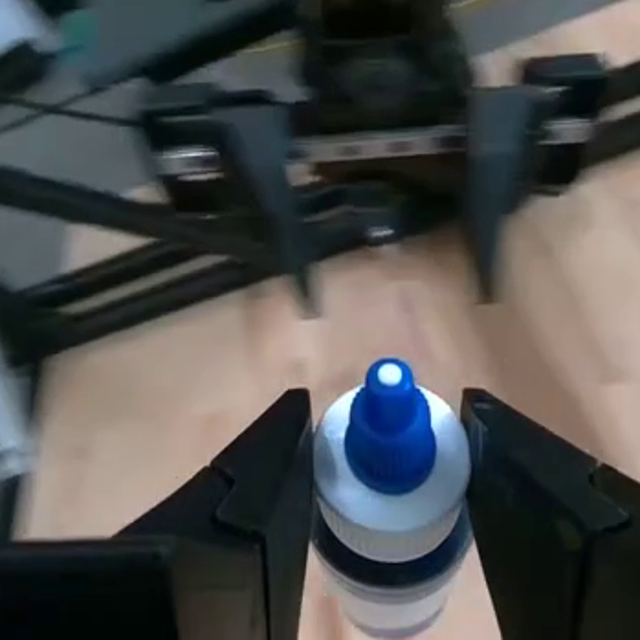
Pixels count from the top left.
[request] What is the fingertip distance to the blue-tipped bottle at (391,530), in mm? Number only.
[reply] 24
